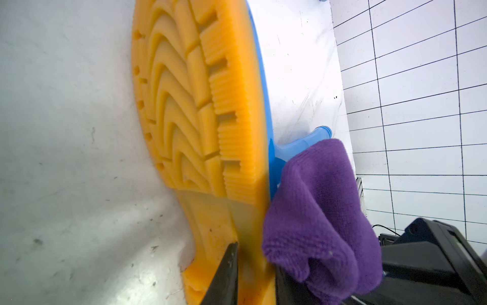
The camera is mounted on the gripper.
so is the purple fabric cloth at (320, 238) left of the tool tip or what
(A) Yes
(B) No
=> B
